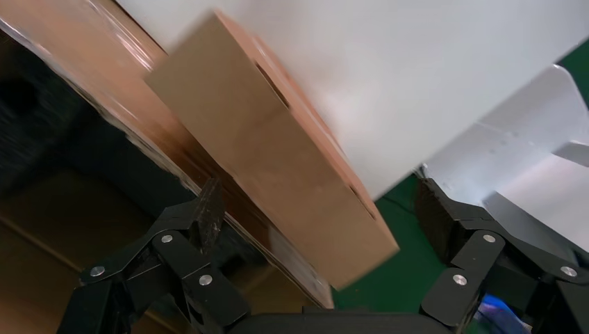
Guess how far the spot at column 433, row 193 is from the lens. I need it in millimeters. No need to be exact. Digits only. 141
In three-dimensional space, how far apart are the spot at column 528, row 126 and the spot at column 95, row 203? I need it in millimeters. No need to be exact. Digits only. 1051
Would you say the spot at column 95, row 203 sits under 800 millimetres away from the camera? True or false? true
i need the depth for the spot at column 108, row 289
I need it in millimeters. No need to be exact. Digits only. 86
